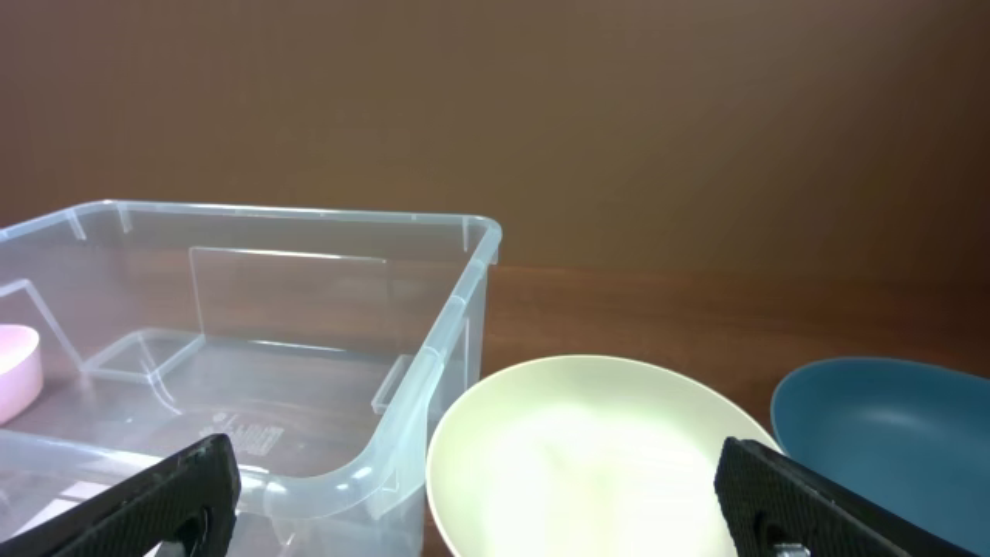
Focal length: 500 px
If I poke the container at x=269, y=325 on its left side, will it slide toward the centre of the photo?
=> Yes.
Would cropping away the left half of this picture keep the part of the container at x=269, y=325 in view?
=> No.
